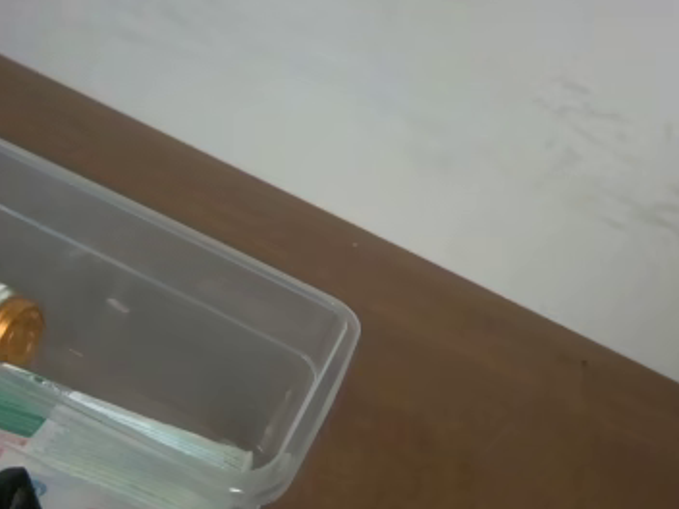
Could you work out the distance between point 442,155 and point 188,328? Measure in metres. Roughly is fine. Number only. 0.35
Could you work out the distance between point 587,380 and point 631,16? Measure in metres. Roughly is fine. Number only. 0.31
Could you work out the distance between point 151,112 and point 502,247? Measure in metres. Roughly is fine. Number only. 0.39
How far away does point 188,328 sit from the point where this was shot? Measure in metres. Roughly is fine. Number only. 0.32
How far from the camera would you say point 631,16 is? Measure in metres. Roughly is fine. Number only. 0.51
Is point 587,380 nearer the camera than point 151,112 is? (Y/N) Y
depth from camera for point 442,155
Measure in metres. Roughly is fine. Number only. 0.60
